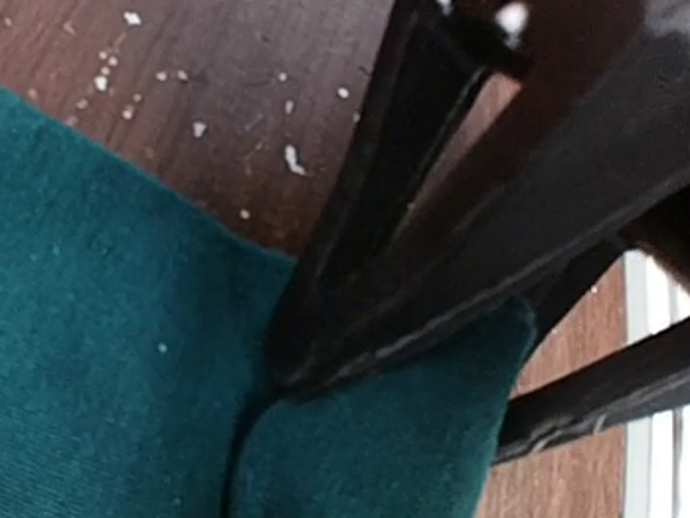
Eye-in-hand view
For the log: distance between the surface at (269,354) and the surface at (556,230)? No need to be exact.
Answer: roughly 5 cm
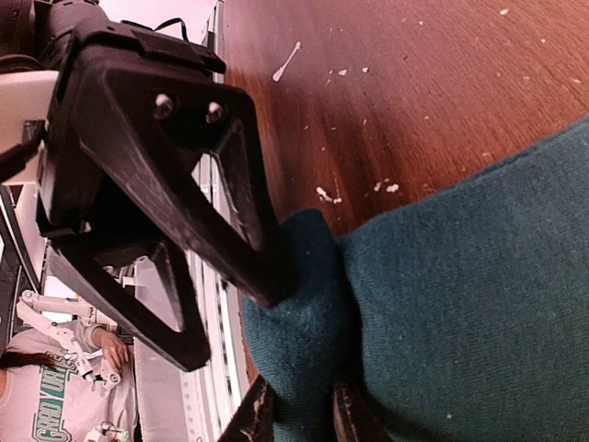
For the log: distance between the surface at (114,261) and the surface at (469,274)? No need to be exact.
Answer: roughly 13 cm
